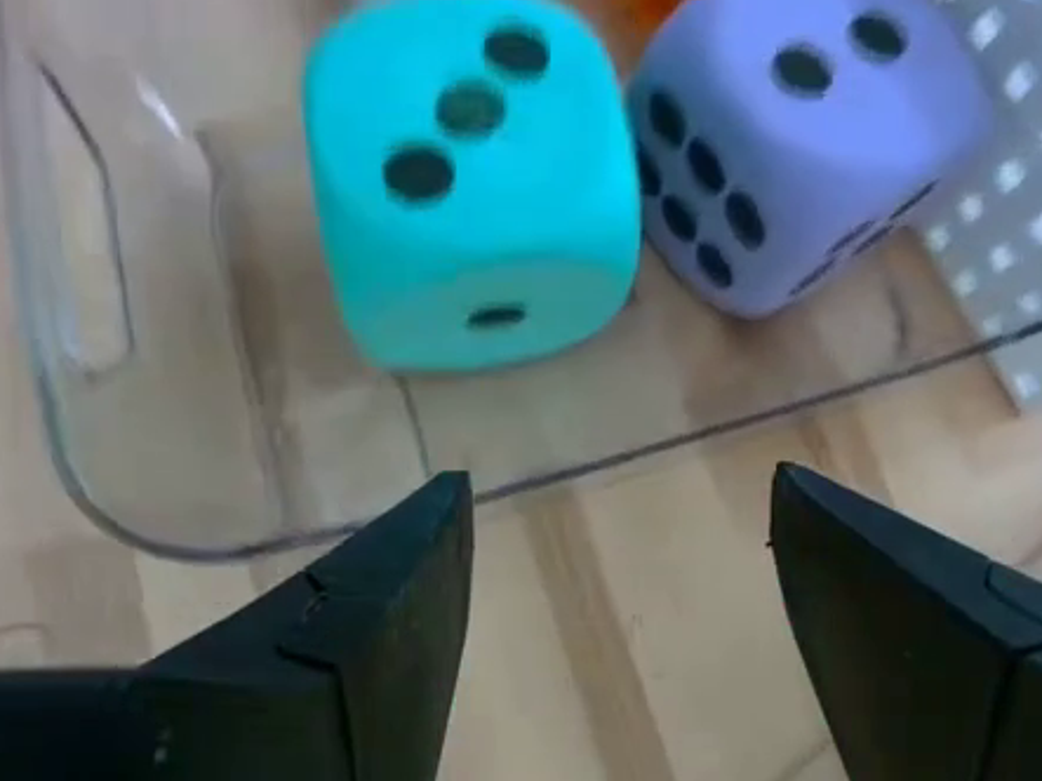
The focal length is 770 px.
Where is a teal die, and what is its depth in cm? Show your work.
Position in the image: (471, 158)
Edges: (316, 198), (632, 151)
Size in pixels = √((632 - 316)² + (198 - 151)²) = 319 px
Real size ≈ 7.8 cm
Distance from the camera = focal length · real size / size in pixels = 770 · 7.8 / 319 = 18.8 cm
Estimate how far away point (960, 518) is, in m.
0.259
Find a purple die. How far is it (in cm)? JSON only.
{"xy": [812, 104], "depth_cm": 20.1}
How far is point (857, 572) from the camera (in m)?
0.081
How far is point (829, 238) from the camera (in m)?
0.208
